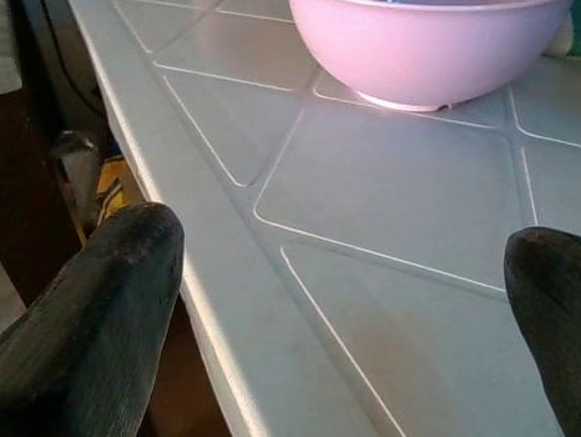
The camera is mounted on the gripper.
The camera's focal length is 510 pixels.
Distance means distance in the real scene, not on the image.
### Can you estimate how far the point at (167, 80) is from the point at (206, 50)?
4.9 cm.

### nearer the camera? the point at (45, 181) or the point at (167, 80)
The point at (167, 80).

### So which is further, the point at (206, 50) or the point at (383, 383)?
The point at (206, 50).

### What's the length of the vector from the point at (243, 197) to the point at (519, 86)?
18.1 cm.

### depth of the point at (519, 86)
28.3 cm.

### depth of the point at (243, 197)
21.0 cm.

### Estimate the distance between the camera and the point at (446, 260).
17.7 cm.

